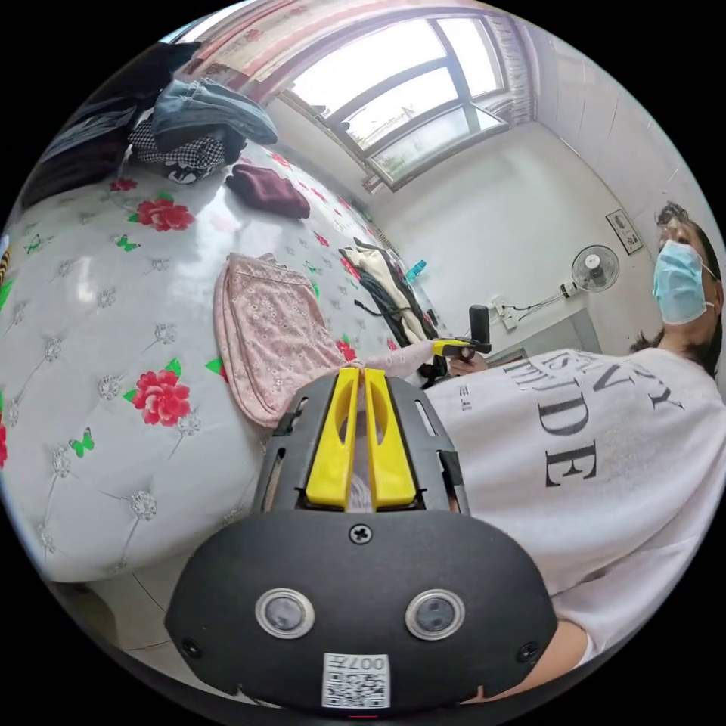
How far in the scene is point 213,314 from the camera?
1.185 feet

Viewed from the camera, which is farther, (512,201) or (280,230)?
(512,201)

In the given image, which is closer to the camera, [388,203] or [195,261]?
[195,261]

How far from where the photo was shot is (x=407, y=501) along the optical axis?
0.200 ft

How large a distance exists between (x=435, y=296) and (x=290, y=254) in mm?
2169

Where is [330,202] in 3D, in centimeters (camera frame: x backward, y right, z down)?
(-152.6, -30.3, -147.0)

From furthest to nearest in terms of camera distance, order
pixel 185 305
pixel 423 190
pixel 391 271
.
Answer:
pixel 423 190 > pixel 391 271 > pixel 185 305

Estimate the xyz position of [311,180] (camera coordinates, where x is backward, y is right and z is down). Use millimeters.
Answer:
(-1466, -484, -1737)

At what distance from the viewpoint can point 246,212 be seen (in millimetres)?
589

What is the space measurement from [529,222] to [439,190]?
1.170m

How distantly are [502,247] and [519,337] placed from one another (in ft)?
3.494

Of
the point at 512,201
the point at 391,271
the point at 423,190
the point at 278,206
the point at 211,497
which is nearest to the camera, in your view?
the point at 211,497

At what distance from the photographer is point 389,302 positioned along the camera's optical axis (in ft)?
3.963

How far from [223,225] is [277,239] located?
22.4cm

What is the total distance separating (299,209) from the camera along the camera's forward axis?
31.46 inches

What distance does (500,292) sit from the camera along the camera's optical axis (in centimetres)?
206.7

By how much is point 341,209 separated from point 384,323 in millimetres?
1451

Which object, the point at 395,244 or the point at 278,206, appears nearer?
the point at 278,206

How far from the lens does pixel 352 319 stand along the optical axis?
834 millimetres

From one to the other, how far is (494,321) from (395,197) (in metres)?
2.062

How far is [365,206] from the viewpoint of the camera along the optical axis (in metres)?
2.441

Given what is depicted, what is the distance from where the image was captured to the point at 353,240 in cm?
145.0

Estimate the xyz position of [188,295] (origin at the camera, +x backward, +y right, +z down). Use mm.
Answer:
(-336, -366, -153)
